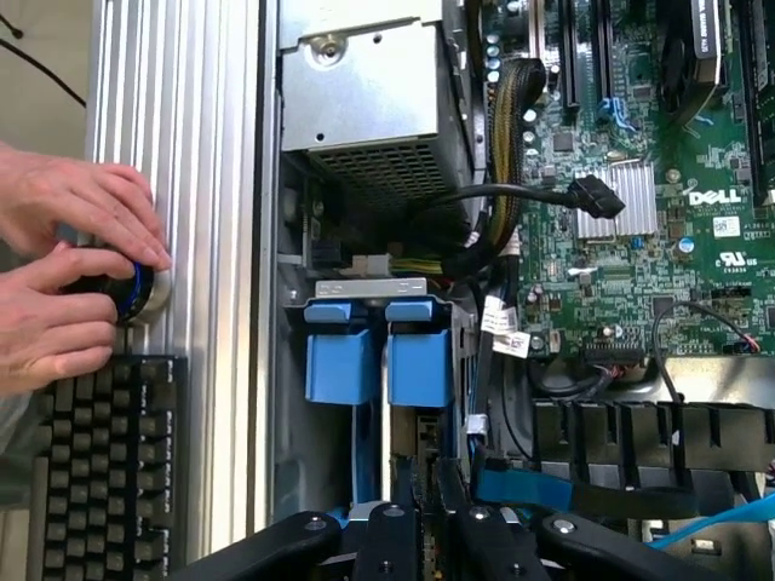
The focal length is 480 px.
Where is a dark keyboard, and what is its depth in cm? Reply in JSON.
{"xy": [109, 477], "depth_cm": 34.8}
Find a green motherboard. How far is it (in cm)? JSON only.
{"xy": [596, 285], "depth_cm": 29.1}
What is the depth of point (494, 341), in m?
0.248
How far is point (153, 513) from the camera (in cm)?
34.2
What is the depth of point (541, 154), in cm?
30.7
